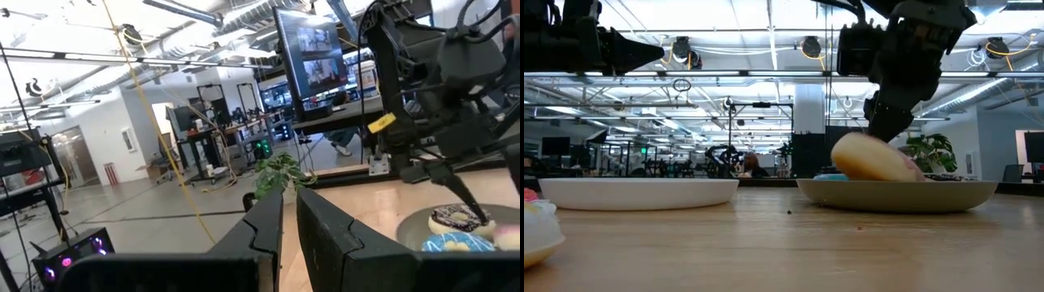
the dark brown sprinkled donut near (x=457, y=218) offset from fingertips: Right by 27.9 cm; down by 17.5 cm; forward by 23.3 cm
